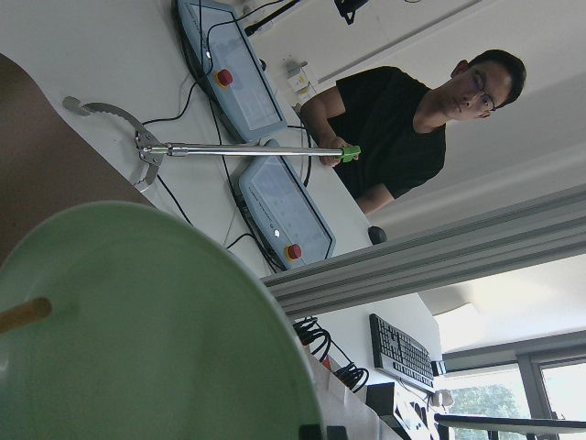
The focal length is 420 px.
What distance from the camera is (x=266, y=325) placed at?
0.568 ft

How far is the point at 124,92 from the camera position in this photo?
0.606m

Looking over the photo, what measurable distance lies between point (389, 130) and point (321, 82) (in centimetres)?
97.9

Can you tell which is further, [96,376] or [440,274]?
[440,274]

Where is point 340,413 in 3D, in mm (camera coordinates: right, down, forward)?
(73, 297, 658)

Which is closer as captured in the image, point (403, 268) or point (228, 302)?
point (228, 302)

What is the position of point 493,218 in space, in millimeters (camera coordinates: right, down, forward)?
(185, -3, 393)

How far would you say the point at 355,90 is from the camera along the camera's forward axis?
1.450 meters

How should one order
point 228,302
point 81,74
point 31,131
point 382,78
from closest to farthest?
point 228,302 → point 31,131 → point 81,74 → point 382,78

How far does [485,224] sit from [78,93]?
0.501m

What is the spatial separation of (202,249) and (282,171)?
72.5 centimetres

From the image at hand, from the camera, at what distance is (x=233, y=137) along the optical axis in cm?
81.8

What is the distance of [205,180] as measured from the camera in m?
0.700

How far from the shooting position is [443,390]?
4.750ft

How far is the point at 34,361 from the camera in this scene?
20.7 cm

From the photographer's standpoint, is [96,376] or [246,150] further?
[246,150]

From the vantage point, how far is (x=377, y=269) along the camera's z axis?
0.446 m

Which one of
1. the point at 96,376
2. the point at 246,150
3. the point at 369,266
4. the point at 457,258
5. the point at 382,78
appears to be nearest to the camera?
the point at 96,376

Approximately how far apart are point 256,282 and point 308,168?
910 millimetres

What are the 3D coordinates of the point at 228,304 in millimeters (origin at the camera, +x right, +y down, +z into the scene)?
(-27, 35, 180)

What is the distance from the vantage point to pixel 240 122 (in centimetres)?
80.2

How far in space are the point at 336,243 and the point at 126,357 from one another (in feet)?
2.994

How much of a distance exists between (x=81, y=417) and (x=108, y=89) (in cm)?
49.5
